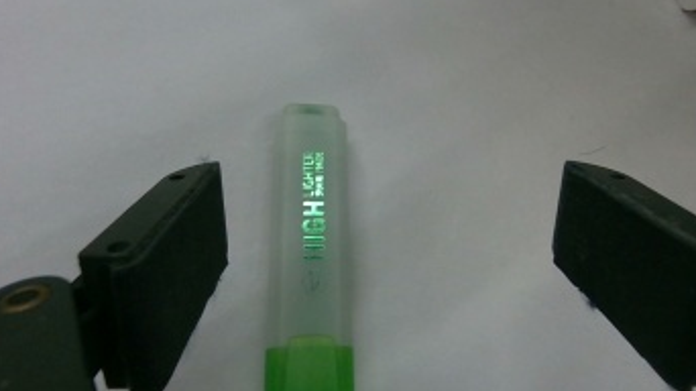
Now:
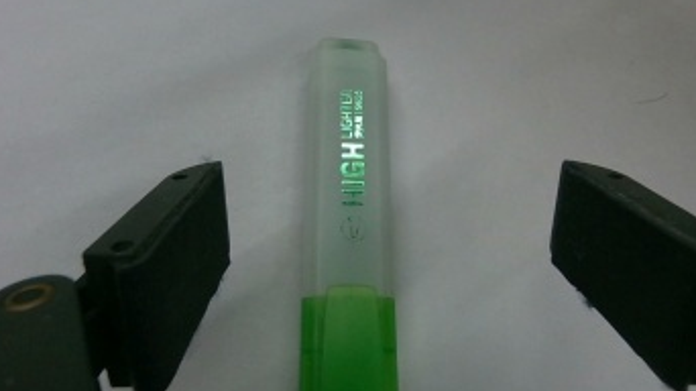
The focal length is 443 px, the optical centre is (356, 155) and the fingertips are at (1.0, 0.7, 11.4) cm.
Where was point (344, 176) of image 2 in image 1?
[306, 232]
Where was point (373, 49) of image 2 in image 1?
[334, 114]
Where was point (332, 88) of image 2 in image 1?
[296, 150]
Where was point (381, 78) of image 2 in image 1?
[341, 140]
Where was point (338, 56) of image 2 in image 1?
[302, 120]
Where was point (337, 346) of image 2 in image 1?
out of view
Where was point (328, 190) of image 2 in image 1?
[291, 246]
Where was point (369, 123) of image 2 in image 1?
[329, 182]
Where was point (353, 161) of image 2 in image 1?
[313, 218]
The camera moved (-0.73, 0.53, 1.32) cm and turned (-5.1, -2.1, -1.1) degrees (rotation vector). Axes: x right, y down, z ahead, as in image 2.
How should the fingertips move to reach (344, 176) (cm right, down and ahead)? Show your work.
Match in image 1: (306, 232)
Lens distortion: small
With the camera's turn undone = (306, 232) rotated by (5.1, 2.1, 1.1) degrees = (322, 191)
Shift in x = 322 − 344 = -22 px
Pixels from centre = 322 − 356 = -34 px
Depth = (focal length × move right − pixels from centre × move ahead) ÷ shift = (443 × (-0.73) − (-34) × 1.32) ÷ (-22) = (-323.39 − (-44.88)) ÷ (-22) = -278.51 ÷ (-22) = 12.7 cm
Right of the camera = (x − centre x) × depth ÷ focal length = (344 − 356) × 12.7 ÷ 443 = -0.3 cm
Down from the camera = (y − centre y) × depth ÷ focal length = (176 − 155) × 12.7 ÷ 443 = 0.6 cm
Offset = (right, down, depth) − fingertips = (-0.3, 0.6, 12.7) − (1.0, 0.7, 11.4) = (-1.3, -0.1, 1.3) cm
Would the fingertips close on that exact spot? maybe
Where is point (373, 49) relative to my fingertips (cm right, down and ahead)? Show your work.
Match in image 1: (334, 114)
Lens distortion: small
With the camera's turn undone = (334, 114) rotated by (5.1, 2.1, 1.1) degrees = (351, 74)
Shift in y = 74 − 49 = 25 px
Pixels from centre = 74 − 155 = -81 px
Depth = (focal length × move down − pixels from centre × move ahead) ÷ shift = (443 × 0.53 − (-81) × 1.32) ÷ 25 = (234.79 − (-106.92)) ÷ 25 = 341.71 ÷ 25 = 13.7 cm
Right of the camera = (x − centre x) × depth ÷ focal length = (373 − 356) × 13.7 ÷ 443 = 0.5 cm
Down from the camera = (y − centre y) × depth ÷ focal length = (49 − 155) × 13.7 ÷ 443 = -3.3 cm
Offset = (right, down, depth) − fingertips = (0.5, -3.3, 13.7) − (1.0, 0.7, 11.4) = (-0.5, -4.0, 2.3) cm
Would the fingertips close on that exact spot? no
